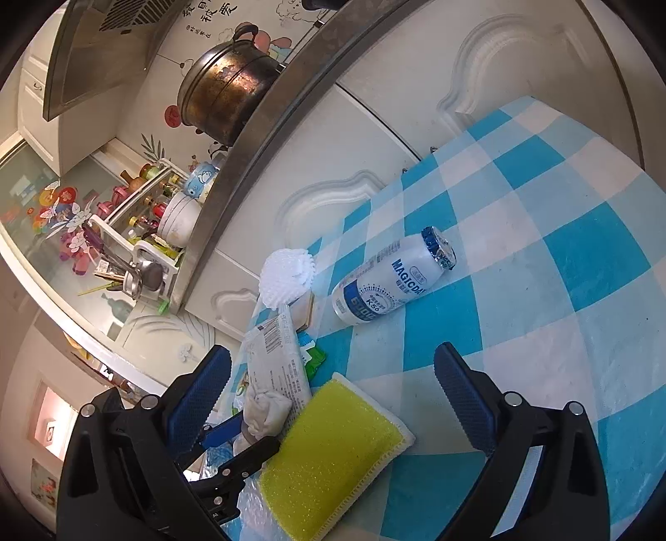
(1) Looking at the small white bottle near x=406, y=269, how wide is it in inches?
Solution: ~1.6 inches.
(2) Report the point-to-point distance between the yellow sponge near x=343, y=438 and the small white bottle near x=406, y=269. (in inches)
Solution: ~4.5 inches.
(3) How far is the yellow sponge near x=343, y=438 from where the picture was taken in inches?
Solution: ~5.3 inches.
